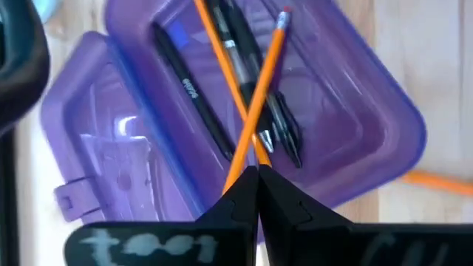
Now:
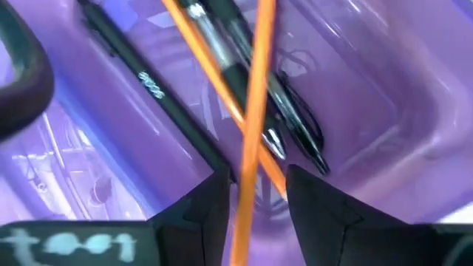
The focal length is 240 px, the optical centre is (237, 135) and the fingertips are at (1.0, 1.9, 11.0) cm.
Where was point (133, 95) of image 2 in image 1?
[176, 94]
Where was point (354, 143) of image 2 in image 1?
[324, 148]
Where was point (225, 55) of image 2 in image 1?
[244, 76]
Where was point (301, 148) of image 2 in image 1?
[285, 146]
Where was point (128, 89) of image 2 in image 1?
[174, 90]
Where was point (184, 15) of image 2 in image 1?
[221, 45]
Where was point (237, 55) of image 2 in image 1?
[251, 77]
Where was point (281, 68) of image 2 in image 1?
[279, 90]
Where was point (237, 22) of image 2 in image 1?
[255, 55]
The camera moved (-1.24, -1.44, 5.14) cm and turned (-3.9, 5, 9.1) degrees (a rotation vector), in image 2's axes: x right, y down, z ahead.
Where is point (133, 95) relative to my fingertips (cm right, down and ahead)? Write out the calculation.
Same point in image 1: (176, 94)
Lens distortion: small
Corrected for the turn = (176, 94) rotated by (3.9, -5, -9.1) degrees = (145, 88)
Parallax in x = 145 - 133 = 12 px
Pixels from centre = 145 - 237 = -92 px
Depth = (focal length * move right - pixels from centre * move ahead) / parallax = (240 * (-1.24) - (-92) * 5.14) / 12 = (-297.6 - (-472.88)) / 12 = 175.28 / 12 = 14.6 cm
Right of the camera = (x - centre x) * depth / focal length = (133 - 237) * 14.6 / 240 = -6.3 cm
Down from the camera = (y - centre y) * depth / focal length = (95 - 135) * 14.6 / 240 = -2.4 cm
From the fingertips = (right, down, depth) - fingertips = (-6.3, -2.4, 14.6) - (1.0, 1.9, 11.0) = (-7.3, -4.3, 3.6) cm
Would closing now pinch that exact spot? no
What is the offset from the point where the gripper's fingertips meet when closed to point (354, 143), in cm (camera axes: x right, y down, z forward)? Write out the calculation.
Same point in image 1: (324, 148)
Lens distortion: small
Corrected for the turn = (324, 148) rotated by (3.9, -5, -9.1) degrees = (301, 120)
Parallax in x = 301 - 354 = -53 px
Pixels from centre = 301 - 237 = 64 px
Depth = (focal length * move right - pixels from centre * move ahead) / parallax = (240 * (-1.24) - 64 * 5.14) / (-53) = (-297.6 - 328.96) / (-53) = -626.56 / (-53) = 11.8 cm
Right of the camera = (x - centre x) * depth / focal length = (354 - 237) * 11.8 / 240 = 5.8 cm
Down from the camera = (y - centre y) * depth / focal length = (143 - 135) * 11.8 / 240 = 0.4 cm
From the fingertips = (right, down, depth) - fingertips = (5.8, 0.4, 11.8) - (1.0, 1.9, 11.0) = (4.8, -1.5, 0.8) cm
Would closing now pinch that exact spot? maybe
